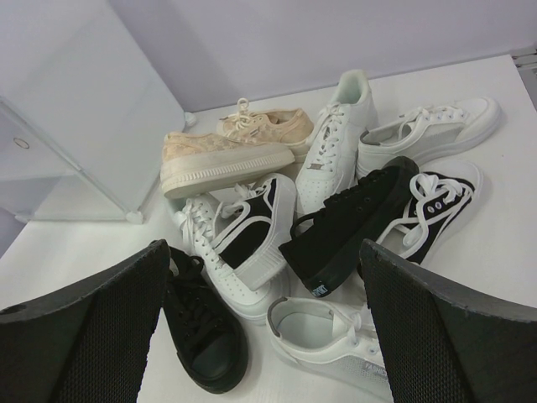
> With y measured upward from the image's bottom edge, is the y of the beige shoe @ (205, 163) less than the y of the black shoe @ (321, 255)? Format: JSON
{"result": "no"}
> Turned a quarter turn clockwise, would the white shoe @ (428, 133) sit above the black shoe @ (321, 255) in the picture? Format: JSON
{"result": "no"}
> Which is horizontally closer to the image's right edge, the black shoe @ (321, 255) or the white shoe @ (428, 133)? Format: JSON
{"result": "the white shoe"}
